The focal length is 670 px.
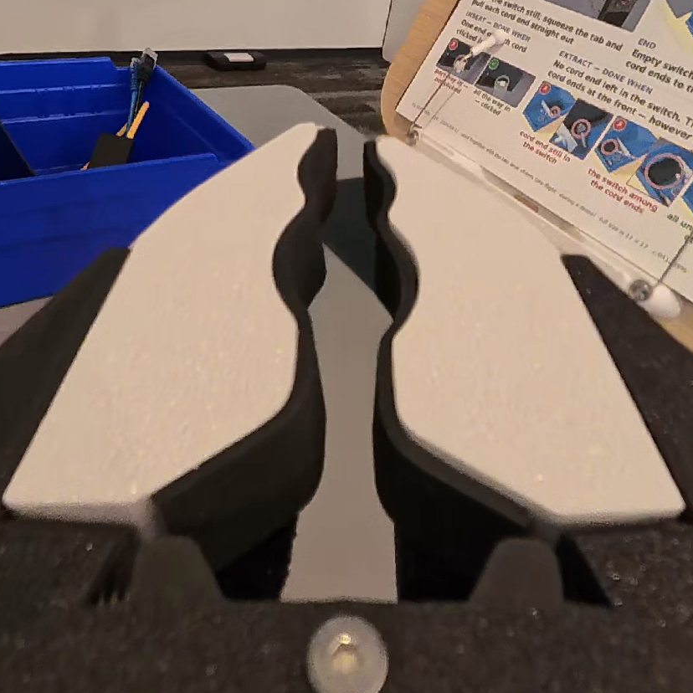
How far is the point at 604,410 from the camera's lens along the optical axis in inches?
2.98

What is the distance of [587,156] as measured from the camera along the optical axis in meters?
0.376

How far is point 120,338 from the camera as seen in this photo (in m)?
0.082

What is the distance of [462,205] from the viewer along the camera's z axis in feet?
0.330

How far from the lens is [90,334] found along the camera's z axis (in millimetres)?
82

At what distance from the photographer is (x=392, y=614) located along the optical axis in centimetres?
5.8

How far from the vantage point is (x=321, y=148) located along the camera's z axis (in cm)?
11.4

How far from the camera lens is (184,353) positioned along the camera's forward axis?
0.263 ft
